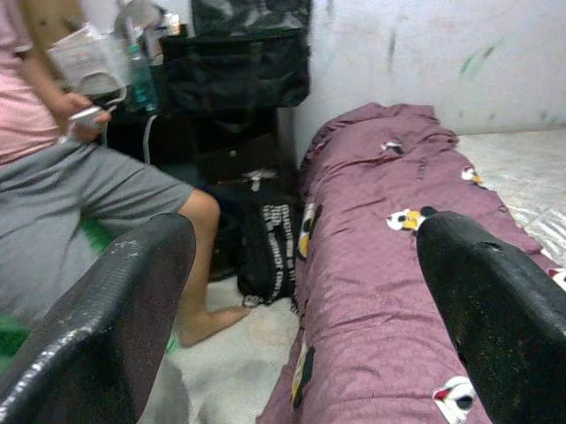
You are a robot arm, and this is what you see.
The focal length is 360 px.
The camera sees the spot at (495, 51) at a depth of 125.9 cm.
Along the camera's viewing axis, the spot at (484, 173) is 105.4 cm out.
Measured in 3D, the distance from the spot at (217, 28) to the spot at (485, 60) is 95.5 cm.
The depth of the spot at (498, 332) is 6.8 cm.
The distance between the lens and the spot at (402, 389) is 45.1 cm.
